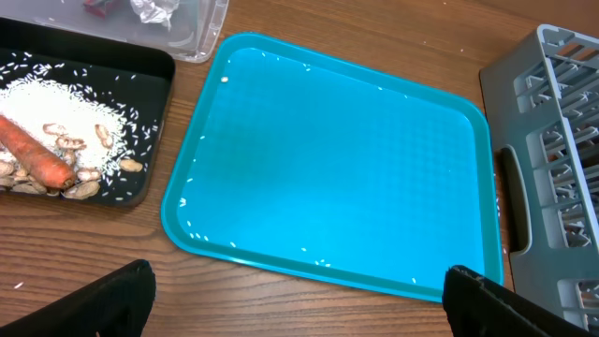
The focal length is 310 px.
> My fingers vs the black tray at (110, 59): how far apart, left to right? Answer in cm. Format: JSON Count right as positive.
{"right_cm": -22.5}
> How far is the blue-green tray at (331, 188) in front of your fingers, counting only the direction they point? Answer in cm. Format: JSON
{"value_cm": 25.8}
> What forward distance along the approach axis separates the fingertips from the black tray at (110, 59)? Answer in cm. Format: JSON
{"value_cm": 30.6}
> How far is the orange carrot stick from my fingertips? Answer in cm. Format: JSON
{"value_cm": 29.8}
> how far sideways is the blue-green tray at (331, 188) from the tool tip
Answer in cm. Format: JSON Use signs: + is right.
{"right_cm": 3.8}
